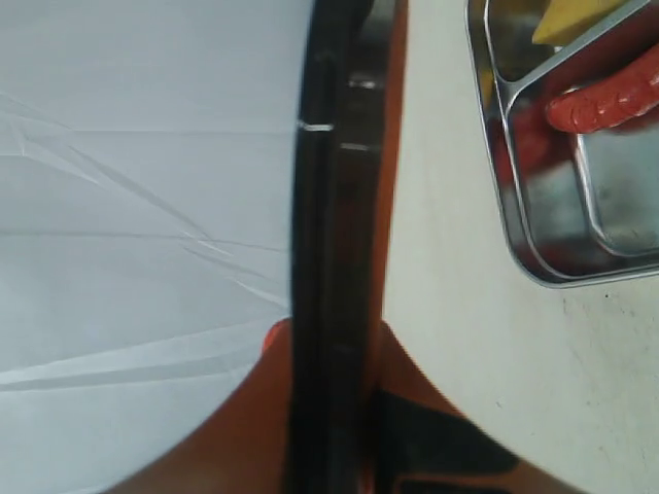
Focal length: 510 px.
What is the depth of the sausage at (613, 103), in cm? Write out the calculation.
Actual span ≈ 2.8 cm
Opposite edges: (602, 80), (623, 122)
Span in pixels = √((623 - 602)² + (122 - 80)²) = 47 px
Depth = focal length · actual span / span in pixels = 510 · 2.8 / 47 = 30.4 cm
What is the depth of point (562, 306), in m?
0.363
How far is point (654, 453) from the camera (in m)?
0.299
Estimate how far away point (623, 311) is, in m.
0.318
